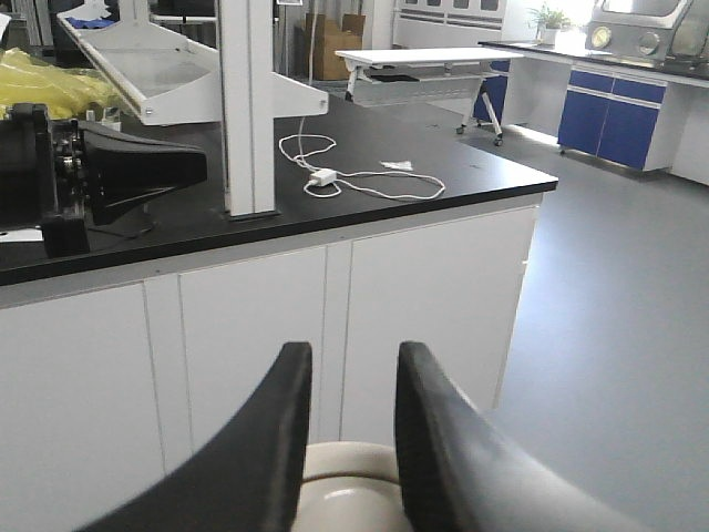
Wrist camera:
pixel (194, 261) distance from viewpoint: 0.94m.
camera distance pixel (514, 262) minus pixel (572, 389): -0.43m.
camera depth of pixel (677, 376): 1.88m.
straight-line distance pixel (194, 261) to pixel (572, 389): 1.37m.
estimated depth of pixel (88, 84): 1.61m.
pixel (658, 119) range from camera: 3.66m.
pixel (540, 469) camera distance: 0.08m.
